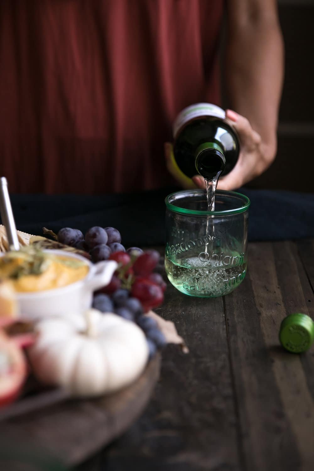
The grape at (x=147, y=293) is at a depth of 64.0cm.
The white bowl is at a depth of 59.0cm.
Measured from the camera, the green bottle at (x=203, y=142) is 83.2cm away.
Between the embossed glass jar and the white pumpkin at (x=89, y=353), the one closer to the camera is the white pumpkin.
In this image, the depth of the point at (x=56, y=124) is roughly 109.4cm.
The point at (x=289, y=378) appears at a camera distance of 64.7cm.
